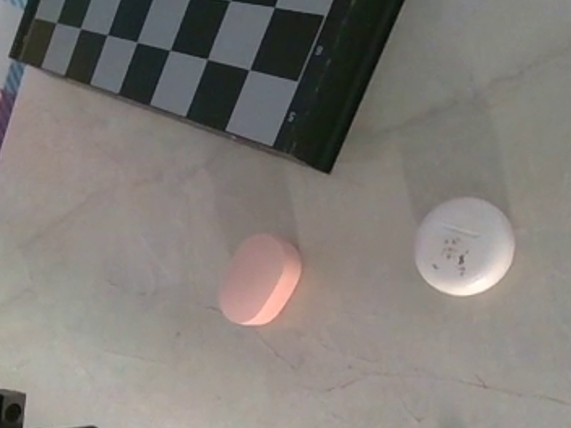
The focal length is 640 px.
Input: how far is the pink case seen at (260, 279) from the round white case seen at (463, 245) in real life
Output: 12.2 cm.
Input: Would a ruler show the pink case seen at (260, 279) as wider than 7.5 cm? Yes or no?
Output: No.
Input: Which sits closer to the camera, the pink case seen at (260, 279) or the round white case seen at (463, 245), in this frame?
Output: The round white case.
